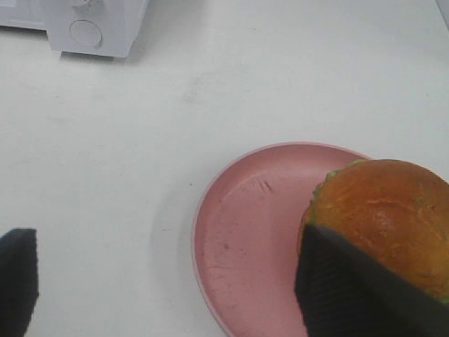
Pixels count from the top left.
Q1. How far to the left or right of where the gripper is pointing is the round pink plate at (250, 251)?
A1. 7.3 cm right.

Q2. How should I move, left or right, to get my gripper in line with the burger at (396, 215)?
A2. Right.

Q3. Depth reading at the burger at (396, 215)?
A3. Approx. 28.1 cm.

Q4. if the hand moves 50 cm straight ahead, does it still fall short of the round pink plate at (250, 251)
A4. No.

